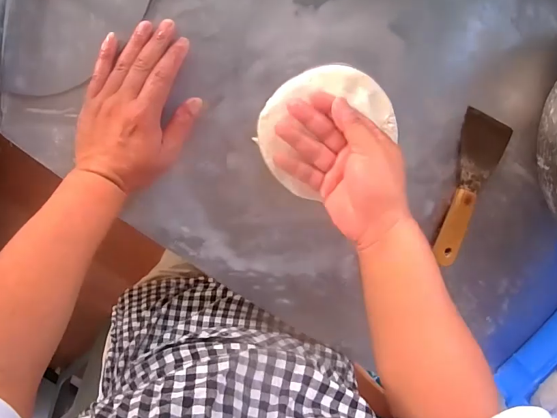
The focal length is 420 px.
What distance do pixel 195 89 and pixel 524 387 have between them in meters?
0.60

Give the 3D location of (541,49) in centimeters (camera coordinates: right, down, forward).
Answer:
(32.5, -19.9, 41.7)

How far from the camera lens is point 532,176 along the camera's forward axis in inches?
18.67

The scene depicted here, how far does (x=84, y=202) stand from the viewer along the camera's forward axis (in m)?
0.34

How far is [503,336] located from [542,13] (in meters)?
0.47

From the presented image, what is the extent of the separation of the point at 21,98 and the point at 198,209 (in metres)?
0.24

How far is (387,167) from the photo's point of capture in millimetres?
364

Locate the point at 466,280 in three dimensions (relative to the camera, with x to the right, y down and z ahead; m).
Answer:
(0.261, 0.096, 0.538)

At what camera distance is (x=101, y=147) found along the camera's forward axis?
37.1cm

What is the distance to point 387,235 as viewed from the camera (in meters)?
0.37

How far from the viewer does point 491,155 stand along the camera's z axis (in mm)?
457

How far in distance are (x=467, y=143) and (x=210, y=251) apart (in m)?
0.32

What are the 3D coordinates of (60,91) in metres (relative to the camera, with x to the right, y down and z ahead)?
(-0.227, -0.125, 0.386)

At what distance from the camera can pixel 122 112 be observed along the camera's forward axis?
362mm

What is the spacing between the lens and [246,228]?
1.521ft

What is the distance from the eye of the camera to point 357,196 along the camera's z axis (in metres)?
0.38

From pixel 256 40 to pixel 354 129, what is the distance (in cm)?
13.1
